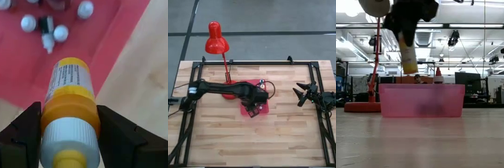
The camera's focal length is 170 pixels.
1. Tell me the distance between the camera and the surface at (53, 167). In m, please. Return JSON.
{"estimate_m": 0.074}
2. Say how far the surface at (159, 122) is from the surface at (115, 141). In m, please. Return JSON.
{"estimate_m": 0.246}
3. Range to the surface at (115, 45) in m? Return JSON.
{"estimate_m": 0.255}
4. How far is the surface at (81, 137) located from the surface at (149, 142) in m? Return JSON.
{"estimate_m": 0.027}
